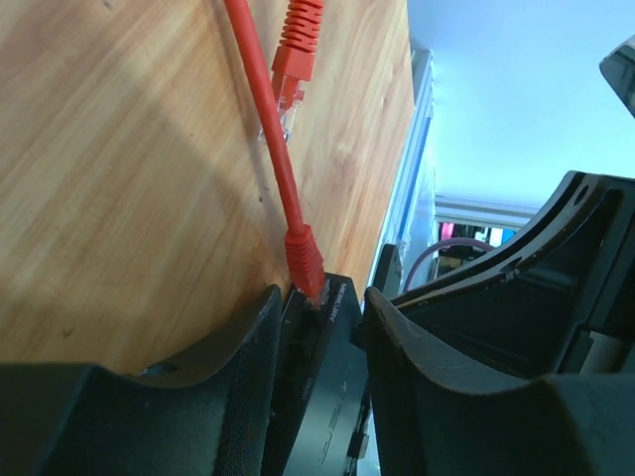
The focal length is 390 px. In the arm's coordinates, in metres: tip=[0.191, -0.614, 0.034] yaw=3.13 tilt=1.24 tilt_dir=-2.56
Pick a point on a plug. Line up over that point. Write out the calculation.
Plug: pixel (307, 260)
Where the gripper would land: (308, 291)
Error right in the image ≈ -0.004 m
Error up in the image ≈ 0.014 m
Image right, in the arm's axes = (cos(yaw), sin(yaw)) = (cos(3.13), sin(3.13)) = (-1.000, 0.012)
Image up, in the arm's axes = (-sin(yaw), cos(yaw)) = (-0.012, -1.000)
Move = error right · image right + error up · image up = -0.004 · (-1.000, 0.012) + 0.014 · (-0.012, -1.000) = (0.004, -0.014) m
New position = tip + move = (0.191, -0.614) + (0.004, -0.014) = (0.195, -0.628) m
Length of the move = √(0.004² + (-0.014)²) = 0.015 m
Lined up before moving (within 0.02 m)? 0.015 < 0.02, so yes
